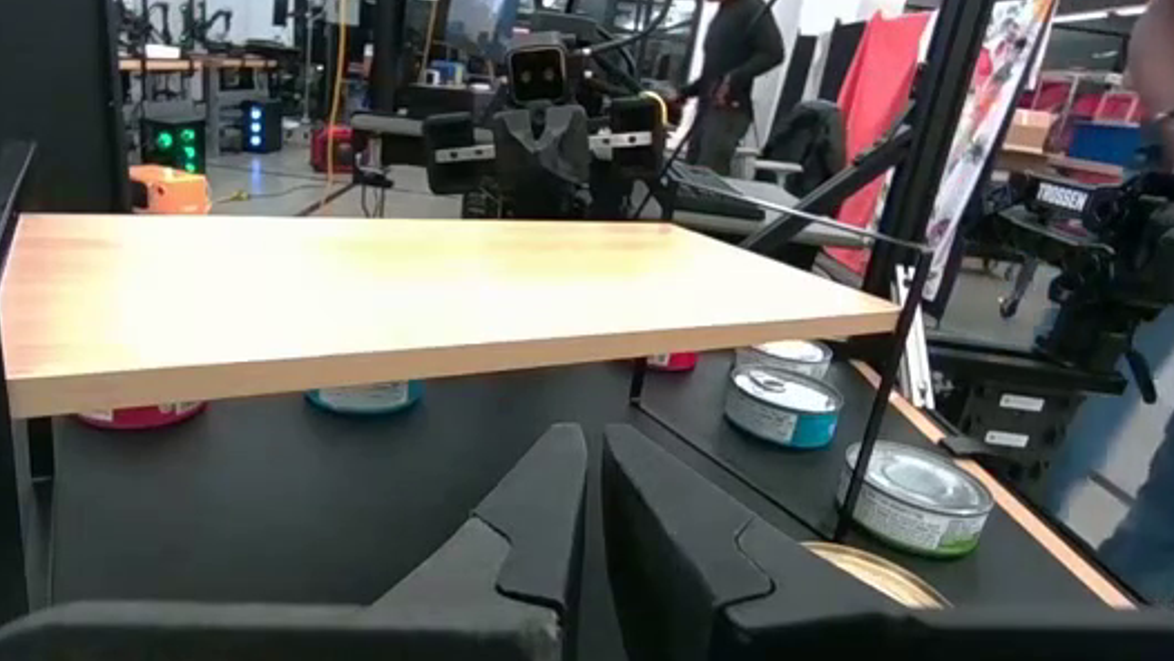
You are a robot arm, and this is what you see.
Depth to the blue-labelled tin at (x=780, y=403), please. A rough figure will do. Write numbers in words.
=> five hundred forty-two millimetres
Teleop here, how wide is the blue-labelled tin at (x=780, y=403) so I can set the jaws? A rough figure will do. Write numbers in words.
=> eighty-two millimetres
